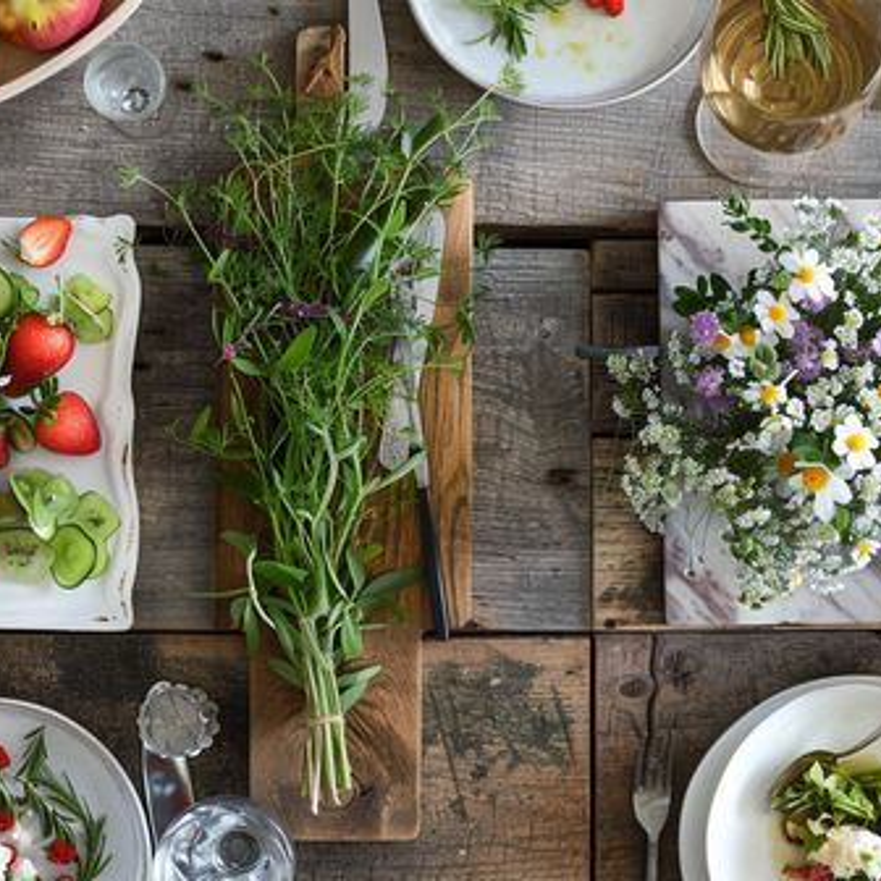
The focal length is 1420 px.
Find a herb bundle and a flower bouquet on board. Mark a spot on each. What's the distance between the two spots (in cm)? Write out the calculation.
Herb bundle: at (315, 363), depth ≈ 82.3 cm
Flower bouquet on board: at (835, 402), depth ≈ 80.0 cm
Offset in the image plane ≈ 29.6 cm
Depth offset = 82.3 - 80.0 = 2.3 cm
Straight-line distance = √(offset in the image plane² + depth offset²) = √(29.6² + 2.3²) = 29.7 cm
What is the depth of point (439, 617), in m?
0.873
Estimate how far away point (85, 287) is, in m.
0.876
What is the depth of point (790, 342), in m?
0.802
